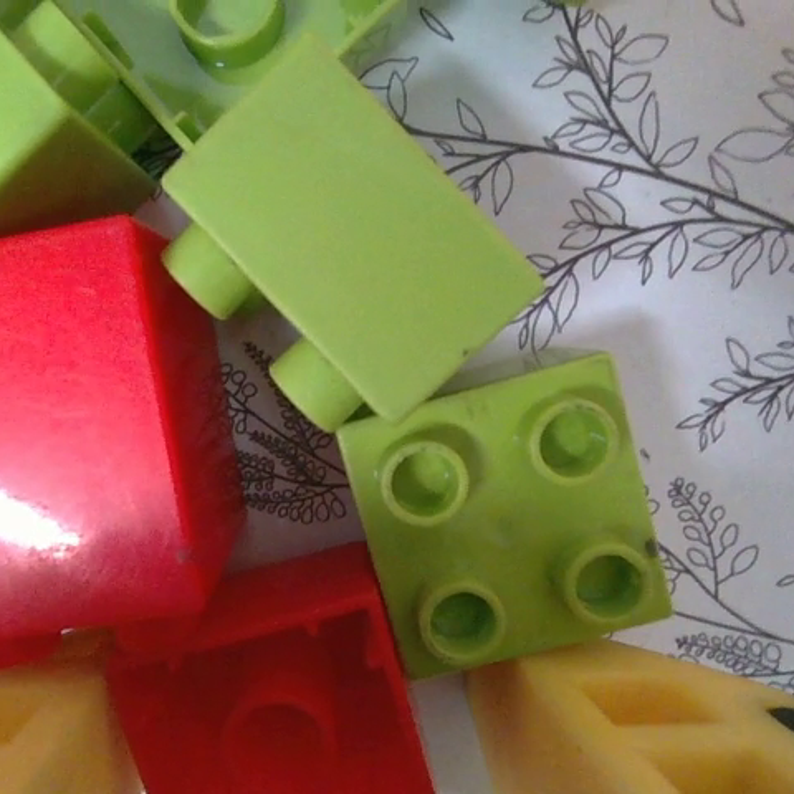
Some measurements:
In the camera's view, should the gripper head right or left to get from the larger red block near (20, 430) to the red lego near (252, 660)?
right
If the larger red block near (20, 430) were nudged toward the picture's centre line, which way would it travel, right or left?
right
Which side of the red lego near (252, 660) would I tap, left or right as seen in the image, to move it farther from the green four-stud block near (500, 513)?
right
